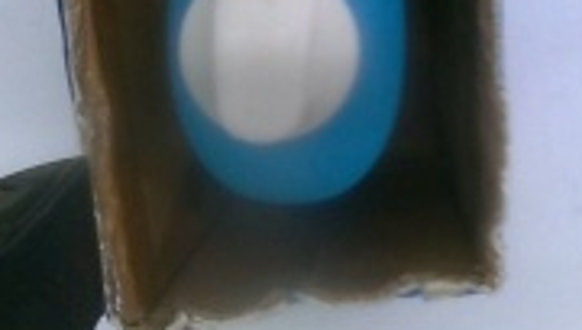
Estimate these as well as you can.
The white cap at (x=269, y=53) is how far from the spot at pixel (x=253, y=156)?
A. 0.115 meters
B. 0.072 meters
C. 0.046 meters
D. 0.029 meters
D
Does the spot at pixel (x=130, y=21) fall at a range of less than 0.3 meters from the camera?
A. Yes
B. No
A
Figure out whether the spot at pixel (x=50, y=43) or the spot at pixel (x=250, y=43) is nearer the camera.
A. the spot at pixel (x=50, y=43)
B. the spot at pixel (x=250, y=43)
B
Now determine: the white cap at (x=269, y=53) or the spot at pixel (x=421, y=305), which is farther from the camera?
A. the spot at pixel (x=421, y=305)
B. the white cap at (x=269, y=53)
A
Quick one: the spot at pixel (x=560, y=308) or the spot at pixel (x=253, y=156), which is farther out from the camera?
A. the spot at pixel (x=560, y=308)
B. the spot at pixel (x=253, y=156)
A
